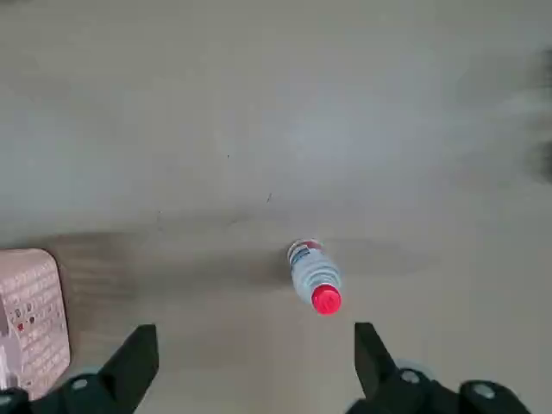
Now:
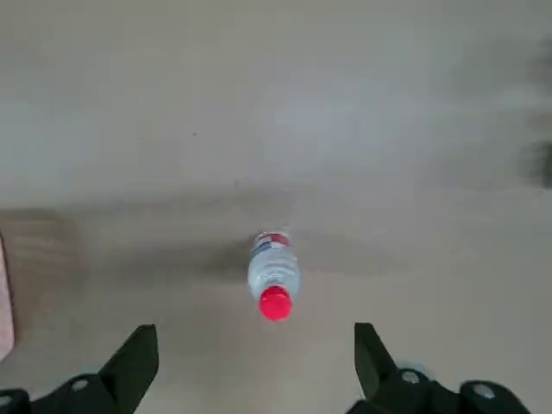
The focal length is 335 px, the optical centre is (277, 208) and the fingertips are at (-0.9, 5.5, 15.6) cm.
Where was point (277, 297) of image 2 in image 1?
[327, 293]
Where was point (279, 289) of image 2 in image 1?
[327, 287]
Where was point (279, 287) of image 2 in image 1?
[328, 285]
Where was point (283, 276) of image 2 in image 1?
[328, 275]
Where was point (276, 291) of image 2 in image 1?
[326, 288]
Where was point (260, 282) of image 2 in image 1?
[308, 282]
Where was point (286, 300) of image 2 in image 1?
[336, 296]
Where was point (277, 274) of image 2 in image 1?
[323, 274]
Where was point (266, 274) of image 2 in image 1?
[313, 275]
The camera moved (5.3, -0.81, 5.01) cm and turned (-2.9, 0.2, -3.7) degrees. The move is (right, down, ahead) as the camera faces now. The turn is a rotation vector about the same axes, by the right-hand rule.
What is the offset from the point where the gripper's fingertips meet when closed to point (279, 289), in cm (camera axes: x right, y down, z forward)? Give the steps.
Same point in image 1: (327, 287)
Lens distortion: small
With the camera's turn undone = (327, 287) rotated by (2.9, -0.2, 3.7) degrees = (321, 272)
Parallax in x = 321 - 279 = 42 px
Pixels from centre = 321 - 277 = 44 px
Depth = (focal length × move right - pixels from centre × move ahead) / parallax = (335 × 5.3 - 44 × 5.01) / 42 = (1775.5 - 220.44) / 42 = 1555.06 / 42 = 37.0 cm
Right of the camera = (x - centre x) × depth / focal length = (279 - 277) × 37.0 / 335 = 0.2 cm
Down from the camera = (y - centre y) × depth / focal length = (289 - 208) × 37.0 / 335 = 8.9 cm
Offset = (right, down, depth) - fingertips = (0.2, 8.9, 37.0) - (-0.9, 5.5, 15.6) = (1.1, 3.4, 21.4) cm
Is that point where the fingertips would close? no
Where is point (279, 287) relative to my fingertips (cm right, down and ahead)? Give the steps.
Same point in image 1: (328, 285)
Lens distortion: small
With the camera's turn undone = (328, 285) rotated by (2.9, -0.2, 3.7) degrees = (322, 270)
Parallax in x = 322 - 279 = 43 px
Pixels from centre = 322 - 277 = 45 px
Depth = (focal length × move right - pixels from centre × move ahead) / parallax = (335 × 5.3 - 45 × 5.01) / 43 = (1775.5 - 225.45) / 43 = 1550.05 / 43 = 36.0 cm
Right of the camera = (x - centre x) × depth / focal length = (279 - 277) × 36.0 / 335 = 0.2 cm
Down from the camera = (y - centre y) × depth / focal length = (287 - 208) × 36.0 / 335 = 8.5 cm
Offset = (right, down, depth) - fingertips = (0.2, 8.5, 36.0) - (-0.9, 5.5, 15.6) = (1.1, 3.0, 20.4) cm
Is that point where the fingertips would close? no
